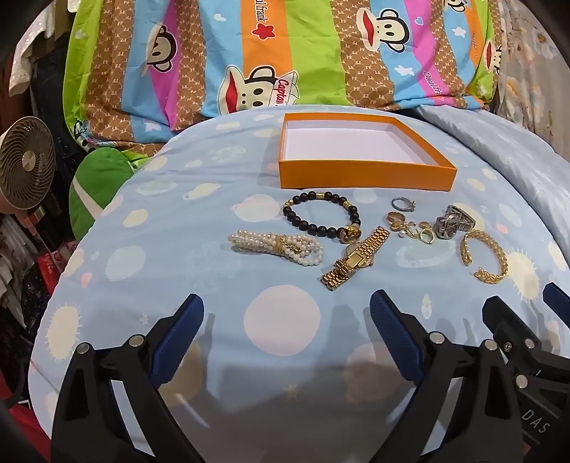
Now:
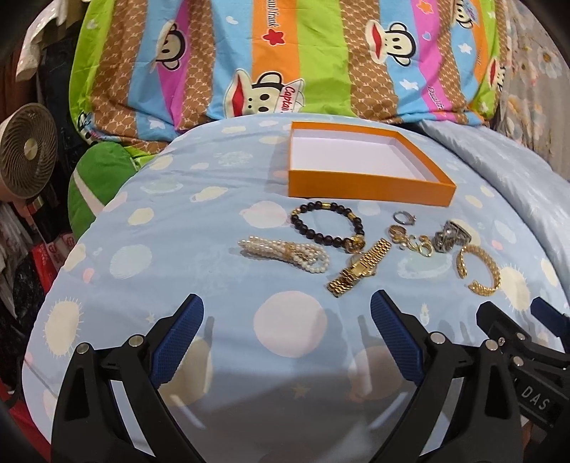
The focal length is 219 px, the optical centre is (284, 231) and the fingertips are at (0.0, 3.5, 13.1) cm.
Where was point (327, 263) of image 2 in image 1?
[321, 255]
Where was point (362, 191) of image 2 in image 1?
[358, 178]
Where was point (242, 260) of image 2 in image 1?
[233, 256]
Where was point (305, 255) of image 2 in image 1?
[296, 248]
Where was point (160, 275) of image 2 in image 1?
[154, 275]
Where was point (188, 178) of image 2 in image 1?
[182, 177]
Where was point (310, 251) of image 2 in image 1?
[302, 243]
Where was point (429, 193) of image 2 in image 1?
[429, 178]
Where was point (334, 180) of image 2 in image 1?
[328, 168]
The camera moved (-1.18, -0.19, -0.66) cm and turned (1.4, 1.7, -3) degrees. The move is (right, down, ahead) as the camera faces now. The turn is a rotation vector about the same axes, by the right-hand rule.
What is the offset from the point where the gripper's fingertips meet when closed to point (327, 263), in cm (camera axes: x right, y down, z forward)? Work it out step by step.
Same point in image 1: (321, 255)
Lens distortion: small
Without the rotation = (321, 255) rotated by (-1.4, -1.7, 3) degrees = (313, 262)
Shift in x = 313 - 327 = -14 px
Pixels from centre = 313 - 284 = 29 px
Depth = (focal length * move right - pixels from centre * move ahead) / shift = (219 * (-1.18) - 29 * (-0.66)) / (-14) = (-258.42 - (-19.14)) / (-14) = -239.28 / (-14) = 17.1 cm
Right of the camera = (x - centre x) * depth / focal length = (327 - 284) * 17.1 / 219 = 3.4 cm
Down from the camera = (y - centre y) * depth / focal length = (263 - 231) * 17.1 / 219 = 2.5 cm
Offset = (right, down, depth) - fingertips = (3.4, 2.5, 17.1) - (0.0, 3.5, 13.1) = (3.4, -1.0, 4.0) cm
Would the fingertips close on that exact spot? no
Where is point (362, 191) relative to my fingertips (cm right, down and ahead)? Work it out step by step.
Same point in image 1: (358, 178)
Lens distortion: small
Without the rotation = (358, 178) rotated by (-1.4, -1.7, 3) degrees = (353, 188)
Shift in x = 353 - 362 = -9 px, too small to triangulate
Depth ≈ 21.8 cm
Right of the camera ≈ 8.2 cm
Down from the camera ≈ -4.2 cm
Offset = (right, down, depth) - fingertips = (8.2, -4.2, 21.8) - (0.0, 3.5, 13.1) = (8.2, -7.7, 8.7) cm
Would the fingertips close on that exact spot? no
